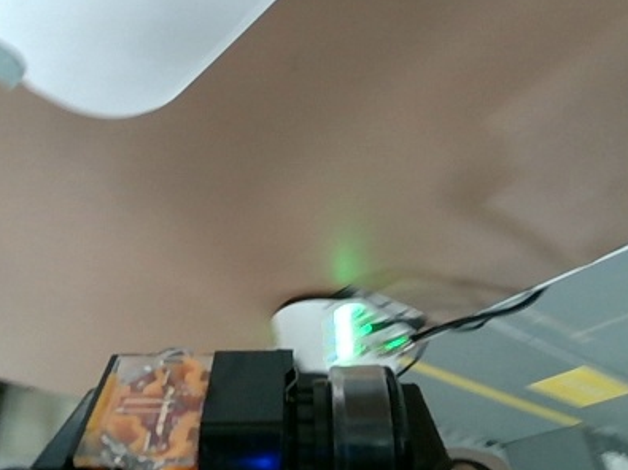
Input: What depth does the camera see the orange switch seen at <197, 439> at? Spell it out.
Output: twelve centimetres
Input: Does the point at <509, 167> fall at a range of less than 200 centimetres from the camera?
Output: yep
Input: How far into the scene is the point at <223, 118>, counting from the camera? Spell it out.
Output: sixty-three centimetres
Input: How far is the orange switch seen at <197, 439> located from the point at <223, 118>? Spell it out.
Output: fifty-four centimetres
